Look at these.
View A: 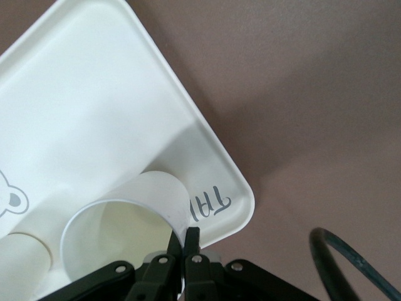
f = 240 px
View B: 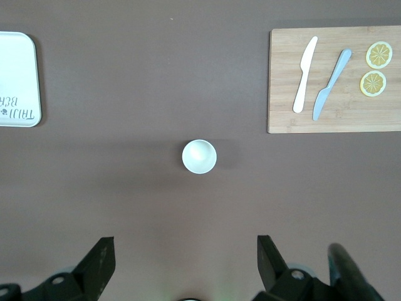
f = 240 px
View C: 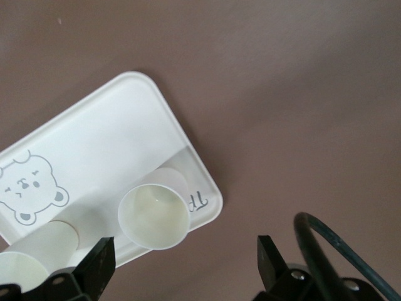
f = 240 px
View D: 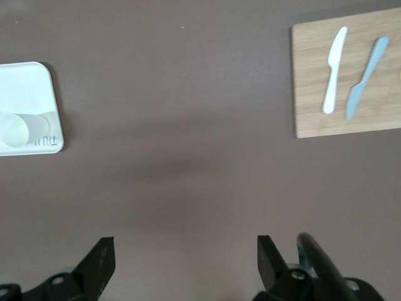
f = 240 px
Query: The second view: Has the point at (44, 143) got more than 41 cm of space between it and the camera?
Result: yes
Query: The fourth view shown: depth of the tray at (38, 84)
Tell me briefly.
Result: The depth is 57.5 cm.
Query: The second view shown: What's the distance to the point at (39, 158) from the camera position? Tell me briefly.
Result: It's roughly 62.2 cm from the lens.
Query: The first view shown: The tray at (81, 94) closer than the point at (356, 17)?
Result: no
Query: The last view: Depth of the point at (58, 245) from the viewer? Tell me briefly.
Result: About 68.2 cm.
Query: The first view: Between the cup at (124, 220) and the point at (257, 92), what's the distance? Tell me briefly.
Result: The distance is about 14.4 cm.
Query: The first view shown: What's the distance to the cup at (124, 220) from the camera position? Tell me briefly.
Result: Depth: 19.3 cm.
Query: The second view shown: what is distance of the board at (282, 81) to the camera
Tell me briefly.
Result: It's roughly 56.9 cm from the lens.
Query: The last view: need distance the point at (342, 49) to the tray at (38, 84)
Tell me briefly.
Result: It comes to 68.8 cm.
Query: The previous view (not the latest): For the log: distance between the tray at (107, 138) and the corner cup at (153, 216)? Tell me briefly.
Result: Approximately 11.9 cm.
